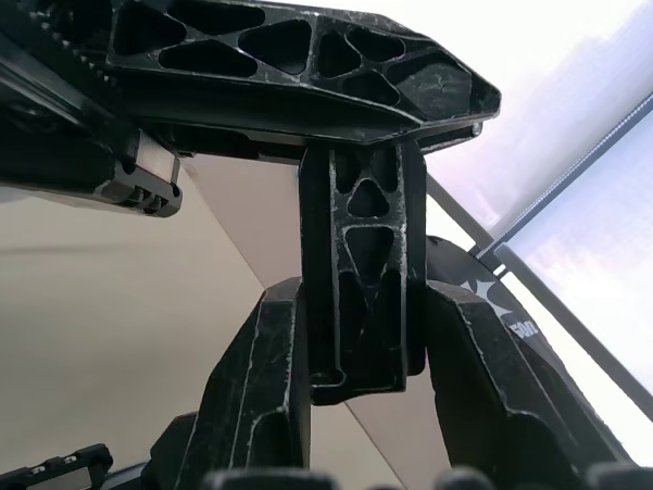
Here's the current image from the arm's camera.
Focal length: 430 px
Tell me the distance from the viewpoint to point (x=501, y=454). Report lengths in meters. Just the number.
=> 0.061
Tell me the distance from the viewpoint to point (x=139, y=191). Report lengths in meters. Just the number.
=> 0.095
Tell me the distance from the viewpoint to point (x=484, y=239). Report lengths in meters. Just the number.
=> 0.835
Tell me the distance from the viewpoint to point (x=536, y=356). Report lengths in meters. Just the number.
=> 0.066
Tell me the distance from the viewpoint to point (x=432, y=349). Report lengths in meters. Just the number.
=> 0.087
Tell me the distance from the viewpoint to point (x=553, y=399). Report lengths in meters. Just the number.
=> 0.060
